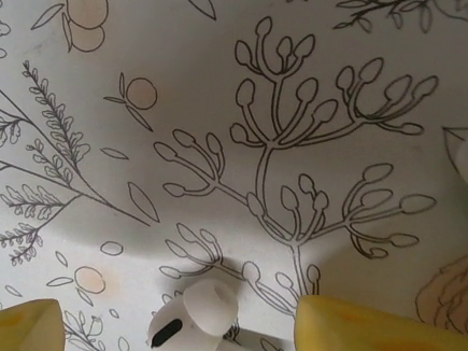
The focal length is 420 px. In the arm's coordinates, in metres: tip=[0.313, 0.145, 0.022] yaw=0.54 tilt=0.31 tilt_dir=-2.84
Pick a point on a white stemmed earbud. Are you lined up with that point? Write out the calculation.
White stemmed earbud: at (188, 328)
Going straight down, the gripper lands at: (180, 314)
Error right in the picture ≈ 0.002 m
Error up in the picture ≈ -0.003 m
Picture right, in the arm's axes = (cos(yaw), sin(yaw)) = (cos(0.54), sin(0.54)) = (0.858, 0.514)
Picture up, in the arm's axes = (-sin(yaw), cos(yaw)) = (-0.514, 0.858)
Move = error right × picture right + error up × picture up = 0.002 × (0.858, 0.514) + (-0.003) × (-0.514, 0.858) = (0.003, -0.002) m
Goal = tip + move = (0.313, 0.145) + (0.003, -0.002) = (0.316, 0.143) m
Length of the move = √(0.003² + (-0.002)²) = 0.004 m
Lined up (within 0.02 m)? 0.004 < 0.02, so yes
